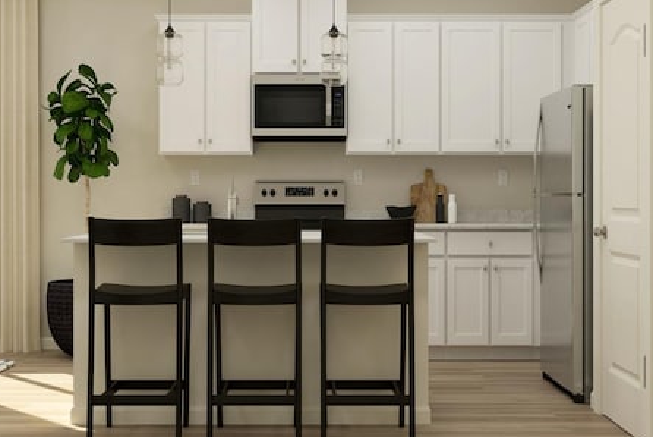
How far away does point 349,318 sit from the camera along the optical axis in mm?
4586

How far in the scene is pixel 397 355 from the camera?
4612mm

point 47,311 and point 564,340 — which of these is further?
point 47,311

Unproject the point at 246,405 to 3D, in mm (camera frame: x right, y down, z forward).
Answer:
(-375, 875, 4233)

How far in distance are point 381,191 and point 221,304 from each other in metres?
2.95

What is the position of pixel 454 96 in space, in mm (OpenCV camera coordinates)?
(956, -913, 6705)

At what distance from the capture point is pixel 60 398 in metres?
5.22

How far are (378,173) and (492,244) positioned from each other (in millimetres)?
1088

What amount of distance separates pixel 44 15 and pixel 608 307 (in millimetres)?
4736

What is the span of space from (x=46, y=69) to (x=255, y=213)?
199 cm

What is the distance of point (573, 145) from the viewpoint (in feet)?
16.6

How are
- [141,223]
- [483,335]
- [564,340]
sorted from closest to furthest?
[141,223] → [564,340] → [483,335]

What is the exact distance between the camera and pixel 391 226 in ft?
13.8

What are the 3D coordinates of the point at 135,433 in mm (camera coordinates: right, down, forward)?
(-947, 1062, 4459)

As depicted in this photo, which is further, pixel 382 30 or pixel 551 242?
pixel 382 30

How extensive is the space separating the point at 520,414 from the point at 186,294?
1925 mm

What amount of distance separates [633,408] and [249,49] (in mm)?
3718

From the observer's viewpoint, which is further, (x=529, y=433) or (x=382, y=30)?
(x=382, y=30)

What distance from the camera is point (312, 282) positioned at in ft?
15.1

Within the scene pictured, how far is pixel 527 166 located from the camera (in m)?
7.04

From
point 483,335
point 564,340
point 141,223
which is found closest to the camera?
point 141,223

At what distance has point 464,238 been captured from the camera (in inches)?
256

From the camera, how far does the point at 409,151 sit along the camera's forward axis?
6712 mm
